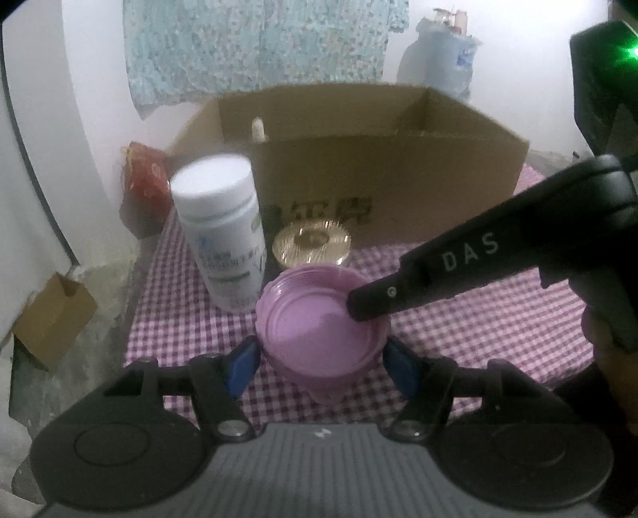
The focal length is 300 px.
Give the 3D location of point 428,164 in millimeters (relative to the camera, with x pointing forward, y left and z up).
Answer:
(220, -89, 95)

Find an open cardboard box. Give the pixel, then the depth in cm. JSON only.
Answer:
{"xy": [359, 159], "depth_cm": 20.9}

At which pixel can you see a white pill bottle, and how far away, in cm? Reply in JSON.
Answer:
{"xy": [219, 230], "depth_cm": 17.5}

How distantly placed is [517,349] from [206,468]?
252mm

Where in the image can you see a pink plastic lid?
[319, 330]

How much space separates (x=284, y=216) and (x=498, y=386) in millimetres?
199

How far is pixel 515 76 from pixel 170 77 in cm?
194.3

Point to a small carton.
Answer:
(52, 318)

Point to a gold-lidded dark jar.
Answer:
(310, 245)

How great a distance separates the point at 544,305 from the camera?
0.239 metres

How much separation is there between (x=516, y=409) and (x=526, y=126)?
7.393ft

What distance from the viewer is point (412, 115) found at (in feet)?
1.252

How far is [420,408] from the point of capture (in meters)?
0.072

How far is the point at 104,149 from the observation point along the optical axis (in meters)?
0.862

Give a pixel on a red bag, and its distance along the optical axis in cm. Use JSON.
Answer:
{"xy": [144, 179], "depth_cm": 89.7}

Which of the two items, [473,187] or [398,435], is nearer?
[398,435]

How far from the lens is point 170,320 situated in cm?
24.2

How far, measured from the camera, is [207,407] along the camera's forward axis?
71mm

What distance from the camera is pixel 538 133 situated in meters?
1.526

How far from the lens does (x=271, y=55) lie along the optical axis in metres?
1.085

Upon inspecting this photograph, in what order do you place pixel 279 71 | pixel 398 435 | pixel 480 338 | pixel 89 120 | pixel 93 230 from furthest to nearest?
pixel 279 71, pixel 93 230, pixel 89 120, pixel 480 338, pixel 398 435

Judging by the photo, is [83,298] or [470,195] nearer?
[470,195]

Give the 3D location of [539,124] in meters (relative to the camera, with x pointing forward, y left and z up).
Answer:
(1.474, -1.552, 1.097)
